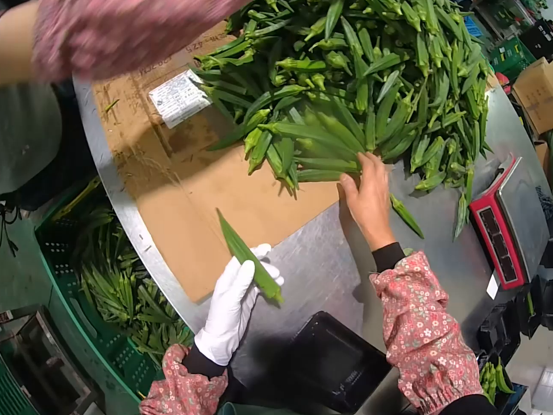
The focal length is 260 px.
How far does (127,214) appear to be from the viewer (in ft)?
1.309

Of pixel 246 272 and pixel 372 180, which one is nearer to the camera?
pixel 246 272

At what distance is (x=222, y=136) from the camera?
1.447 ft

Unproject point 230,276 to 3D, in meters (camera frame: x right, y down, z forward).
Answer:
(-0.063, 0.090, 0.334)

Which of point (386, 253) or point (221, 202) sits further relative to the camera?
point (221, 202)

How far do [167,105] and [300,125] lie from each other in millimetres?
252

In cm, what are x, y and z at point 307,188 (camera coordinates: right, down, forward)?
(5.4, -3.3, 45.7)

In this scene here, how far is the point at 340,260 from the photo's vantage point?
1.474 feet

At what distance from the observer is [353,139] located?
1.435ft

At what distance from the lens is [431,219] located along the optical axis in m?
0.504

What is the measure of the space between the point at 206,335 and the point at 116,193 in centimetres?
28.1

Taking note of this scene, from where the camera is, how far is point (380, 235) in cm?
36.7

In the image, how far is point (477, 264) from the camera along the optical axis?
1.682ft

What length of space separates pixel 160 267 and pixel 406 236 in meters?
0.466

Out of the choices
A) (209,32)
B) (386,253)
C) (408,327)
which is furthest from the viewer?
(209,32)

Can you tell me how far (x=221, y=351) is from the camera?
30.5cm

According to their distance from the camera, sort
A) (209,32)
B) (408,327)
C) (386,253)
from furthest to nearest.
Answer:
1. (209,32)
2. (386,253)
3. (408,327)

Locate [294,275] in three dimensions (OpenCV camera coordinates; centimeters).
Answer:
(2.9, 11.5, 43.2)

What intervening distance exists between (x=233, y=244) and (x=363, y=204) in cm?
19.9

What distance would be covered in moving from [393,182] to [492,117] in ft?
1.788

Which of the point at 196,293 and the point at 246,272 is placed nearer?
the point at 246,272

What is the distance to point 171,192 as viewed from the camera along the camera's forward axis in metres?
0.414

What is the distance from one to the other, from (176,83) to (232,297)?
0.399m
